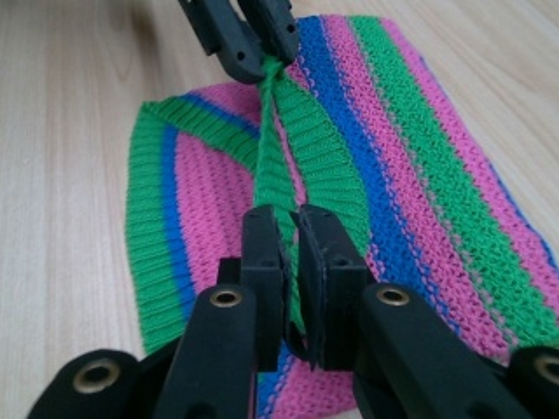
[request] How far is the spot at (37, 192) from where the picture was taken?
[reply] around 17.0 centimetres
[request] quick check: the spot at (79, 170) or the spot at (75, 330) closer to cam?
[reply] the spot at (75, 330)
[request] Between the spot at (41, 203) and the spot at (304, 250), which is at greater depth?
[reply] the spot at (41, 203)
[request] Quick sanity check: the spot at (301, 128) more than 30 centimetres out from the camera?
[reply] nope
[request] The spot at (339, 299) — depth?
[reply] around 7.7 centimetres
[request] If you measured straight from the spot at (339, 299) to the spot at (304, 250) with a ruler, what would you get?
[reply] around 1.7 centimetres
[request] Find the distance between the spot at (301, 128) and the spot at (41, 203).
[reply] around 12.6 centimetres
